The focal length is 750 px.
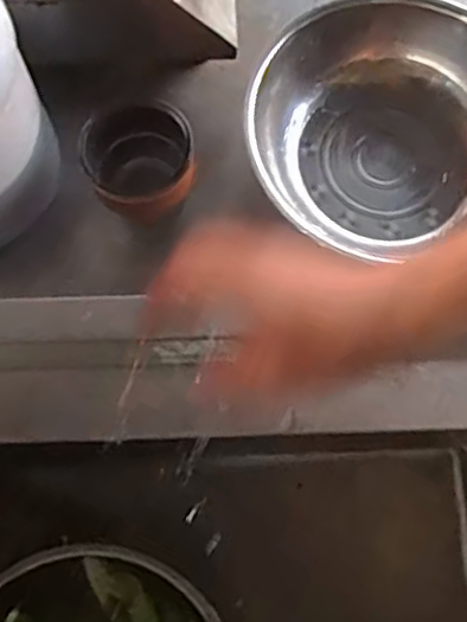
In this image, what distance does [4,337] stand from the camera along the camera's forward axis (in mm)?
565

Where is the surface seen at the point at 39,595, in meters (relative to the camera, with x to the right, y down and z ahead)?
(-0.167, 0.239, 0.698)

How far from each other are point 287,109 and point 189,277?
0.982 ft

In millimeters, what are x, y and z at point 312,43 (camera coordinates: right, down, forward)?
(73, -249, 664)

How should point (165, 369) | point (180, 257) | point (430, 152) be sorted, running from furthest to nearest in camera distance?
point (430, 152), point (165, 369), point (180, 257)

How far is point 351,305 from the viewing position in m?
0.38

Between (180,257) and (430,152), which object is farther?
(430,152)

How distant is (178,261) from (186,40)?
0.29m

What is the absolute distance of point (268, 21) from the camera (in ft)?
2.37

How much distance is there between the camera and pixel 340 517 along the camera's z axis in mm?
847

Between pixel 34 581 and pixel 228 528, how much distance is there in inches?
8.15

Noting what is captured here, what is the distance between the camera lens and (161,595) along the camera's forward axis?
70.9 cm

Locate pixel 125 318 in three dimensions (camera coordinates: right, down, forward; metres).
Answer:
(-0.080, 0.003, 0.566)

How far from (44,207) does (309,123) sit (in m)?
0.25

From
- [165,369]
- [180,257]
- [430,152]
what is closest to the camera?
[180,257]

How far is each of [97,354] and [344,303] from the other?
0.791ft

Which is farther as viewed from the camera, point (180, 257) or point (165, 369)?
point (165, 369)

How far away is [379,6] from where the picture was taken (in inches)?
25.63

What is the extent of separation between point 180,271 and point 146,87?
33.0 cm

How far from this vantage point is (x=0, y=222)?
63.3 centimetres

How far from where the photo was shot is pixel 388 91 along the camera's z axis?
2.231 feet

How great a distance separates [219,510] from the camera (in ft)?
2.70
